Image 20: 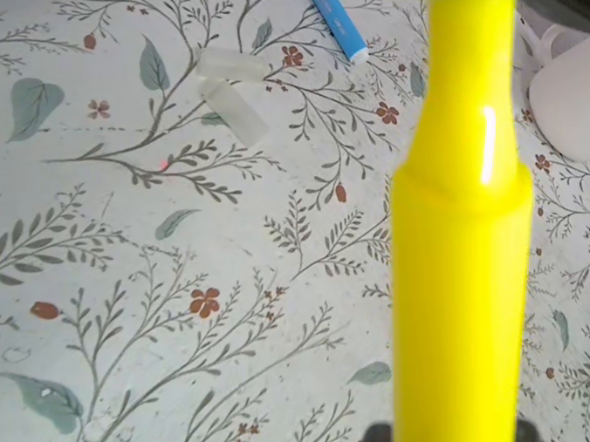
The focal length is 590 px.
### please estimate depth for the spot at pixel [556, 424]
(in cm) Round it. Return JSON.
{"result_cm": 36}

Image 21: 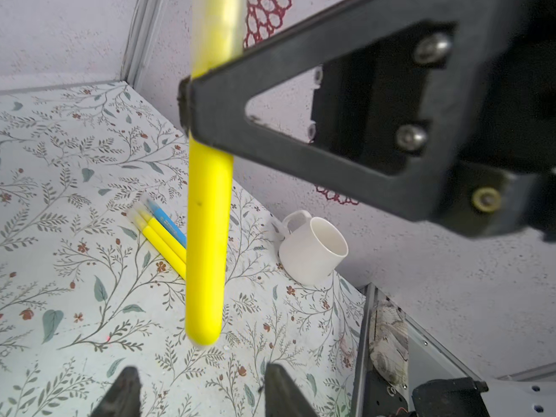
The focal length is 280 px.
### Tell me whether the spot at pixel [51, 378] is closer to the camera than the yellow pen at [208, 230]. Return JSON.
{"result": false}

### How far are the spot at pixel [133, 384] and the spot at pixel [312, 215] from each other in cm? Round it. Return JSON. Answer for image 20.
{"result_cm": 11}

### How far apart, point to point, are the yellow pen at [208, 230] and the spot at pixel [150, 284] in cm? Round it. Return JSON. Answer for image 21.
{"result_cm": 31}

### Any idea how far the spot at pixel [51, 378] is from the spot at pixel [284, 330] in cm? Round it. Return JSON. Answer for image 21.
{"result_cm": 31}

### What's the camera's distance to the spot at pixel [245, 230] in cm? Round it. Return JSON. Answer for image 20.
{"result_cm": 32}

